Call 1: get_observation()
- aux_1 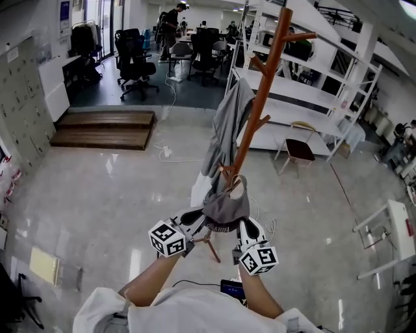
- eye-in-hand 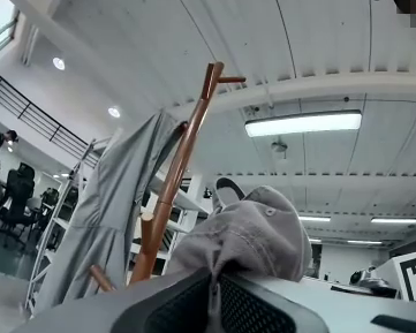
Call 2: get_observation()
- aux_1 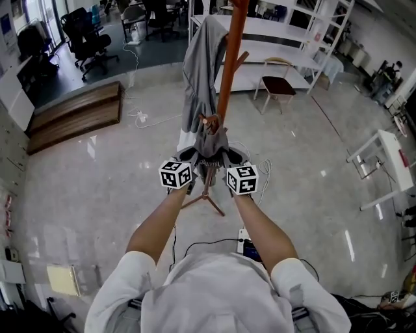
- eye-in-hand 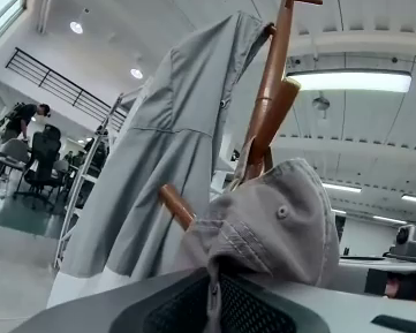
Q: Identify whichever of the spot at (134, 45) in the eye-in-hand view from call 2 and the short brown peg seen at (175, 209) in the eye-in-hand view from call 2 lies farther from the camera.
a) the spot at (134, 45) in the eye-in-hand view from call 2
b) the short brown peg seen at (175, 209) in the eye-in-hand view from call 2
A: a
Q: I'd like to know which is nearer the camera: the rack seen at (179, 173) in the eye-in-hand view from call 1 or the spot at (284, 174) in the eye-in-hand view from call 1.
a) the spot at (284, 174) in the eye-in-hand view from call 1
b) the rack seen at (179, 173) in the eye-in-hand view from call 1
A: b
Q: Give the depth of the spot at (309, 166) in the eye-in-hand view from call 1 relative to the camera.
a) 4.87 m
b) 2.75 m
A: b
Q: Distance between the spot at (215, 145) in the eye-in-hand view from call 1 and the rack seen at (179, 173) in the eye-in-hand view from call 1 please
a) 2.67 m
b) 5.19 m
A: a
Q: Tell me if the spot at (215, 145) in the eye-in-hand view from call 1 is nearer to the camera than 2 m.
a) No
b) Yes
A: a
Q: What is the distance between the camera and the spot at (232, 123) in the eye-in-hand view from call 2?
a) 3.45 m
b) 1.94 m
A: a
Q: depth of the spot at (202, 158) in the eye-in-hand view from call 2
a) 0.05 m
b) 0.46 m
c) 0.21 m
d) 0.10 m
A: c
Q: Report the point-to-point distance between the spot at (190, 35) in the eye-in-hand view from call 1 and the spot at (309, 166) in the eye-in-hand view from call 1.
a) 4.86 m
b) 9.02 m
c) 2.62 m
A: c
